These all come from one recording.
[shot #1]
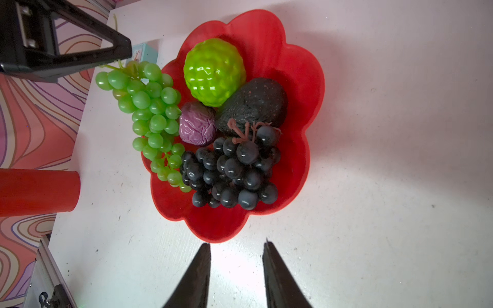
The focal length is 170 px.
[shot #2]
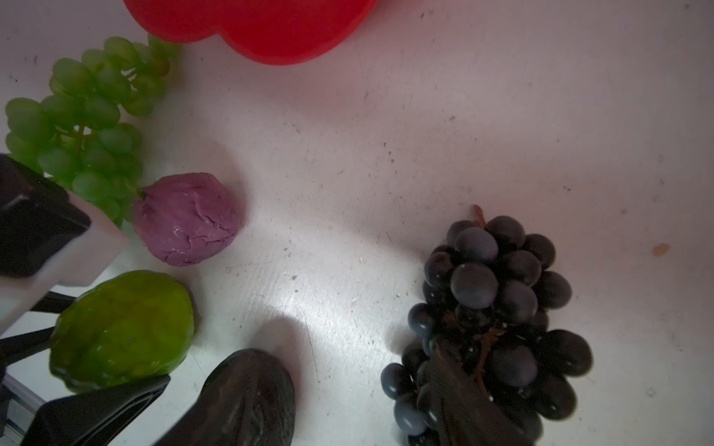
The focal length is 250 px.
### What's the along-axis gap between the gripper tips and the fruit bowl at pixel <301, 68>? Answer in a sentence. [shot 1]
In the gripper's forward direction, the gap from the tips to the fruit bowl at pixel <301, 68> measures 5.0 in.

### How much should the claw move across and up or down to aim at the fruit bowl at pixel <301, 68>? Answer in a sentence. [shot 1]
In the plane normal to the approach direction, the tool must move to align with the fruit bowl at pixel <301, 68> by 2.4 in to the right and 3.2 in up.

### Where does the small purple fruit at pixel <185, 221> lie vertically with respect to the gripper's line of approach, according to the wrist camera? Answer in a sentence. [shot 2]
The up/down move of the end effector in its own frame that lines it up with the small purple fruit at pixel <185, 221> is 0.9 in up.

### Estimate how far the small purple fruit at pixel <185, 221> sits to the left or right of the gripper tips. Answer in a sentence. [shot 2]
To be in line with the small purple fruit at pixel <185, 221>, the fingertips should slide 3.8 in to the left.

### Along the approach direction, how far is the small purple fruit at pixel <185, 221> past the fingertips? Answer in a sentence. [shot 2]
Ignoring sideways offset, the small purple fruit at pixel <185, 221> is ahead of the fingertips along the tool axis by 2.7 in.

